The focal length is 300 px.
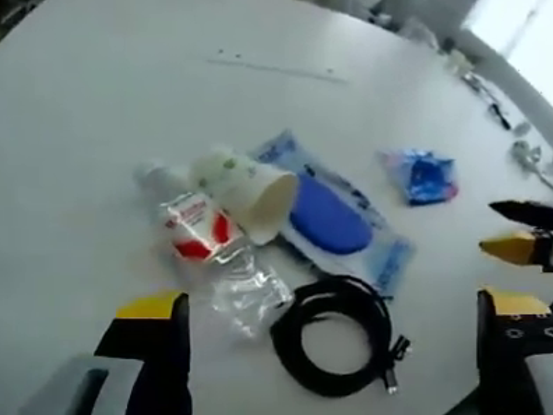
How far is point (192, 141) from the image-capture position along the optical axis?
13.08 inches

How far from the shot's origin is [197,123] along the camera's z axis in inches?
13.85

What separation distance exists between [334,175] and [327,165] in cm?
2.9

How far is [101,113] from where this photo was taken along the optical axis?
0.307m

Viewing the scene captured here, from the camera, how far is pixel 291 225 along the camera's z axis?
0.985 ft

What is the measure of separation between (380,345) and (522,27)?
2773 mm

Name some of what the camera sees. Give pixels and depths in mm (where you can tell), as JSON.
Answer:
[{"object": "blue pack", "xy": [419, 175], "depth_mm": 419}, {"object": "paper cup", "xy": [253, 190], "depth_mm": 230}, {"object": "coiled black cable", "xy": [330, 336]}, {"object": "white table", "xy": [85, 90], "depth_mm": 319}, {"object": "crushed clear bottle", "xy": [203, 246]}, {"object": "thin strip", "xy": [274, 66], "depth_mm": 502}]

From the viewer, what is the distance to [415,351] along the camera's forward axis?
25.5 cm

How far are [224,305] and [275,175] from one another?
0.377 ft

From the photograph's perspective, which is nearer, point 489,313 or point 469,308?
point 489,313

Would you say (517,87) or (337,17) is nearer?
(337,17)

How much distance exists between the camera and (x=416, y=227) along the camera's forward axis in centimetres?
36.7

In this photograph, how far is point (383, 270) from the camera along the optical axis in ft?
0.947

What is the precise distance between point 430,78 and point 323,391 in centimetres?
98.7

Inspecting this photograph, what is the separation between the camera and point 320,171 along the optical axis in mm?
357

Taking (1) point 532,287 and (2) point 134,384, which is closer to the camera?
(2) point 134,384

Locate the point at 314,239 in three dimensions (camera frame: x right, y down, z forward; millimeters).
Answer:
(38, 32, 295)

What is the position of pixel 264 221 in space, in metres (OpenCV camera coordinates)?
(-0.010, 0.012, 0.252)
